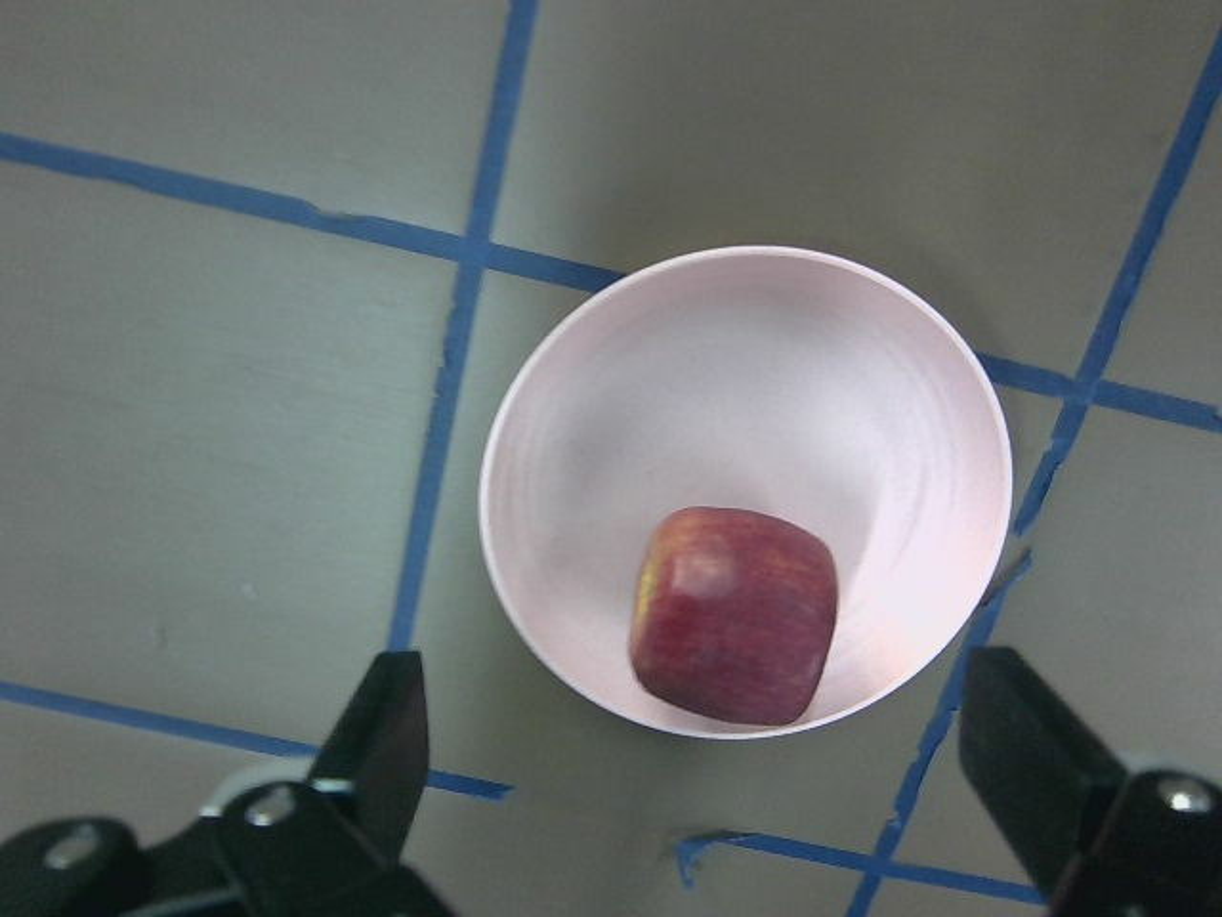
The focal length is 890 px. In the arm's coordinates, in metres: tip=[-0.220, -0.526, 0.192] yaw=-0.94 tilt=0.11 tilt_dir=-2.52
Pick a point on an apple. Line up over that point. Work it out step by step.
Apple: at (736, 591)
Going straight down, the gripper lands at: (667, 400)
Offset right in the image ≈ 0.021 m
Offset up in the image ≈ -0.048 m
Image right, in the arm's axes = (cos(yaw), sin(yaw)) = (cos(-0.94), sin(-0.94)) = (0.590, -0.808)
Image up, in the arm's axes = (-sin(yaw), cos(yaw)) = (0.808, 0.590)
Move = offset right × image right + offset up × image up = 0.021 × (0.590, -0.808) + (-0.048) × (0.808, 0.590) = (-0.026, -0.045) m
Target = tip + move = (-0.220, -0.526) + (-0.026, -0.045) = (-0.246, -0.571) m
Distance to move = √((-0.026)² + (-0.045)²) = 0.052 m
Already lined up (within 0.02 m)? 0.052 ≥ 0.02, so no
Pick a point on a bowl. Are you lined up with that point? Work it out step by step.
Bowl: at (774, 381)
Going straight down, the gripper lands at: (667, 400)
Offset right in the image ≈ 0.041 m
Offset up in the image ≈ 0.006 m
Image right, in the arm's axes = (cos(yaw), sin(yaw)) = (cos(-0.94), sin(-0.94)) = (0.590, -0.808)
Image up, in the arm's axes = (-sin(yaw), cos(yaw)) = (0.808, 0.590)
Move = offset right × image right + offset up × image up = 0.041 × (0.590, -0.808) + 0.006 × (0.808, 0.590) = (0.029, -0.030) m
Target = tip + move = (-0.220, -0.526) + (0.029, -0.030) = (-0.191, -0.556) m
Distance to move = √(0.029² + (-0.030)²) = 0.042 m
Lined up (within 0.02 m)? 0.042 ≥ 0.02, so no
